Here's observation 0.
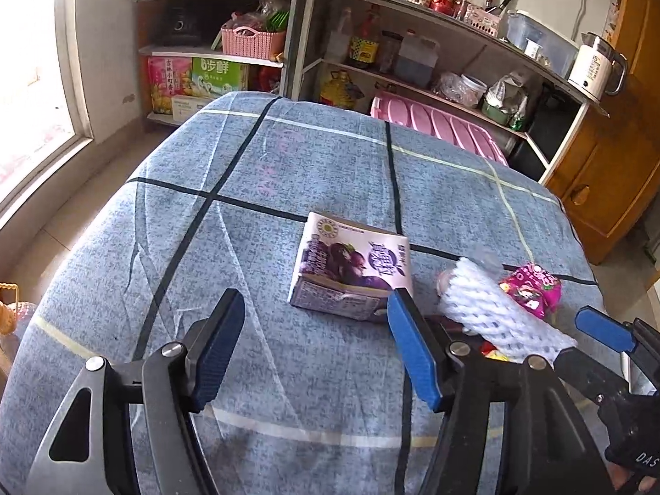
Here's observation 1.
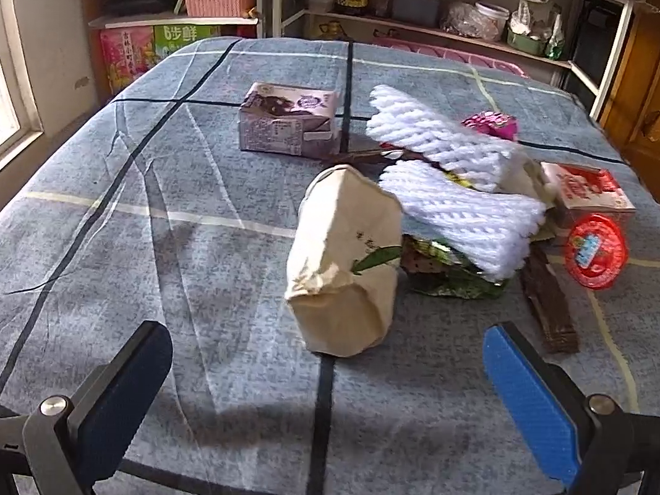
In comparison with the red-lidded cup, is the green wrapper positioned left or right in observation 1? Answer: left
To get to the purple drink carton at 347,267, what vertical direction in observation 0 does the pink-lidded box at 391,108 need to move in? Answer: down
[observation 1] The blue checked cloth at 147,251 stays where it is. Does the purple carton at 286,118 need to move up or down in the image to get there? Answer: down
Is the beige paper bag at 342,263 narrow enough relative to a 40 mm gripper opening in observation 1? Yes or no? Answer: no
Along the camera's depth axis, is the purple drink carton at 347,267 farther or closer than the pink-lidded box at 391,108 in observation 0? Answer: closer
